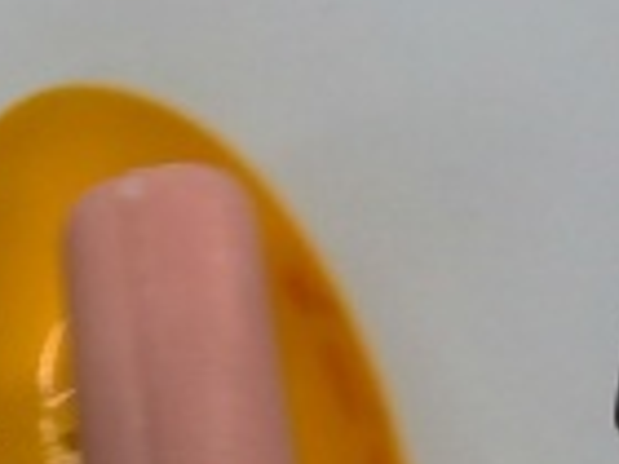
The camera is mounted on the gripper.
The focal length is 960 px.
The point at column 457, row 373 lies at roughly 20.9 centimetres from the camera.
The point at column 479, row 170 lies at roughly 23.0 centimetres from the camera.
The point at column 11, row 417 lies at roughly 16.0 centimetres from the camera.
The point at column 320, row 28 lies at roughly 24.2 centimetres from the camera.
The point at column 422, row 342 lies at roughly 21.1 centimetres from the camera.
